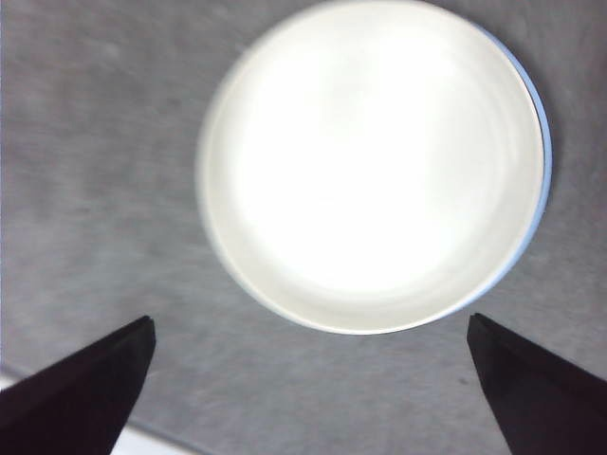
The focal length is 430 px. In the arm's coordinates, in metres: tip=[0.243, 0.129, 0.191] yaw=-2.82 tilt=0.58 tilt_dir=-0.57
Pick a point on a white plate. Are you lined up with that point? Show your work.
White plate: at (374, 165)
Where the gripper would land: (407, 290)
Gap right in the image ≈ -0.021 m
Gap up in the image ≈ 0.083 m
Image right, in the arm's axes = (cos(yaw), sin(yaw)) = (cos(-2.82), sin(-2.82)) = (-0.949, -0.316)
Image up, in the arm's axes = (-sin(yaw), cos(yaw)) = (0.316, -0.949)
Move = gap right × image right + gap up × image up = -0.021 × (-0.949, -0.316) + 0.083 × (0.316, -0.949) = (0.046, -0.072) m
Target = tip + move = (0.243, 0.129) + (0.046, -0.072) = (0.289, 0.057) m
Length of the move = √(0.046² + (-0.072)²) = 0.085 m
Lined up (within 0.02 m)? 0.085 ≥ 0.02, so no
